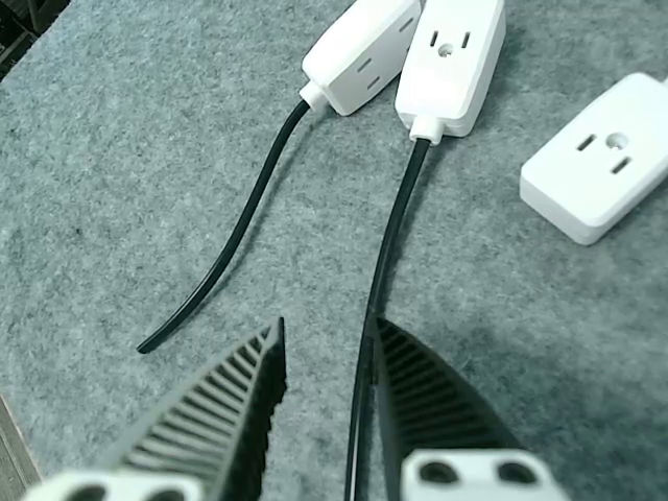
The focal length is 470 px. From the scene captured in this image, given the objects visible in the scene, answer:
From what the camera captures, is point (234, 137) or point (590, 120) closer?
point (590, 120)

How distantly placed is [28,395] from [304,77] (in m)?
0.20

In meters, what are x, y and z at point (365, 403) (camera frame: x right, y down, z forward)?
(0.011, 0.051, 0.158)

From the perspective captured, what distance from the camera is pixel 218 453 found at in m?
0.08

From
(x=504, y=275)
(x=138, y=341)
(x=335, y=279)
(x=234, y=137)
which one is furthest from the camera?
(x=234, y=137)

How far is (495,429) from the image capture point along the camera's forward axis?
0.08 metres

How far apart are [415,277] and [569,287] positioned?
4.9 centimetres

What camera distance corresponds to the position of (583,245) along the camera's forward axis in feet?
0.50

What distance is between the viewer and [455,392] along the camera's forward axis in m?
0.09

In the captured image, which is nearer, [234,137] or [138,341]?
[138,341]

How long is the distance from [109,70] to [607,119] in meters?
0.27

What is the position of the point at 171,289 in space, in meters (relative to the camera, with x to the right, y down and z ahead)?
(-0.071, 0.017, 0.209)

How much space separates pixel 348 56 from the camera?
0.593 ft

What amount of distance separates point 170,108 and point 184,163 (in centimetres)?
3.9

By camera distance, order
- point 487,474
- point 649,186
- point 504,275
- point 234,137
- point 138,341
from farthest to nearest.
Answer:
point 234,137 > point 138,341 > point 504,275 > point 649,186 > point 487,474

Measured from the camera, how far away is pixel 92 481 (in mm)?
74

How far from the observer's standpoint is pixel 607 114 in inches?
5.67

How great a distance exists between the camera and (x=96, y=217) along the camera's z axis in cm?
24.3

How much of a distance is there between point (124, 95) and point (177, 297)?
136 mm

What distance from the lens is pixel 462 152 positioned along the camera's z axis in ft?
0.59

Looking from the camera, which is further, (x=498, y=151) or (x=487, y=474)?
(x=498, y=151)

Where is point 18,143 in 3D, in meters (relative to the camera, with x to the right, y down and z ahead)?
(-0.195, -0.067, 0.293)

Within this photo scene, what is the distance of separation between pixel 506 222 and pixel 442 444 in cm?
10.3
